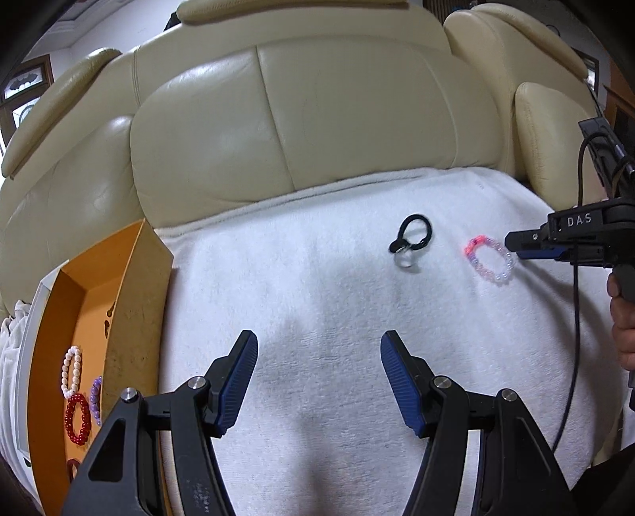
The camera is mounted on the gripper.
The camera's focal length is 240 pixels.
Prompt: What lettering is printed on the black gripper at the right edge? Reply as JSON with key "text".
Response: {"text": "DAS"}

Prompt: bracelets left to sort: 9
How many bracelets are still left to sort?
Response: 9 bracelets

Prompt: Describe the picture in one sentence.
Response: Grippers are positioned over a white cloth on a cream leather sofa, with a beaded bracelet and a black band on the cloth and an open box holding more beaded bracelets on the left.

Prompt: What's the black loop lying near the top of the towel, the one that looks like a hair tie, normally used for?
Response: A hair tie is normally used to hold hair back, such as in a ponytail.

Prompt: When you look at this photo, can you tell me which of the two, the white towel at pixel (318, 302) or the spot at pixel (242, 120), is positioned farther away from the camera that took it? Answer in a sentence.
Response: It's the spot at pixel (242, 120).

